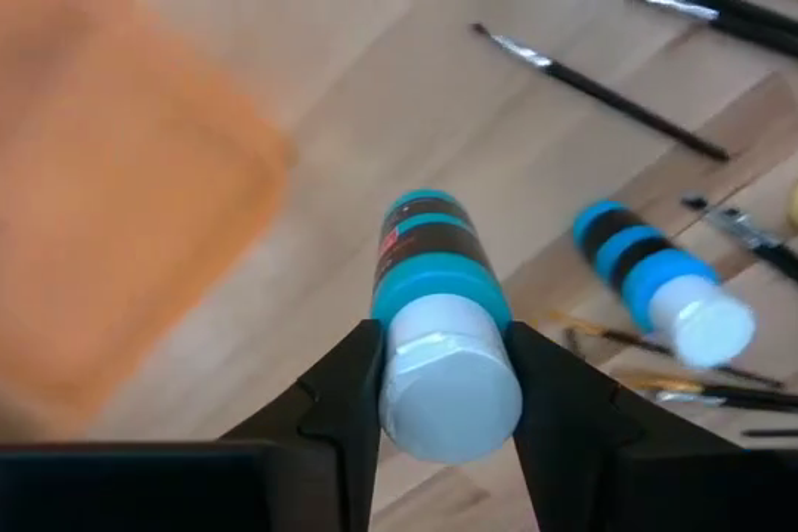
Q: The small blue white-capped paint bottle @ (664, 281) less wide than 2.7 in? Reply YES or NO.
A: YES.
